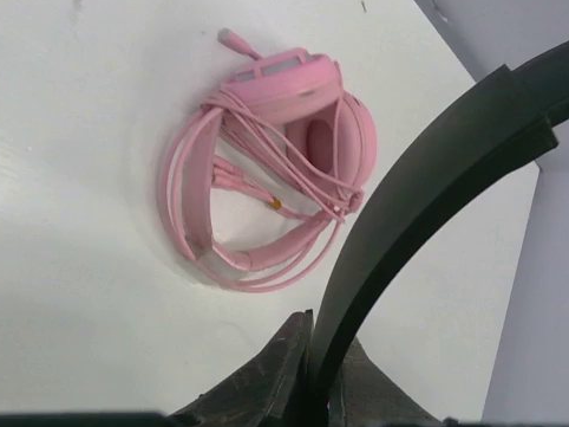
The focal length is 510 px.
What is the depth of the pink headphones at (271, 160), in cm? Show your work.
Real size ≈ 20.7 cm
Opposite edges: (219, 283), (317, 54)
Size in the image = √((317 − 219)² + (283 − 54)²) = 249 px
Distance from the camera = focal length × real size ÷ size in the image = 510 × 20.7 ÷ 249 = 42.4 cm
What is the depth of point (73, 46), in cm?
36.3
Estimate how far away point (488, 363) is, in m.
0.93
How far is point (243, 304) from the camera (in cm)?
50.1
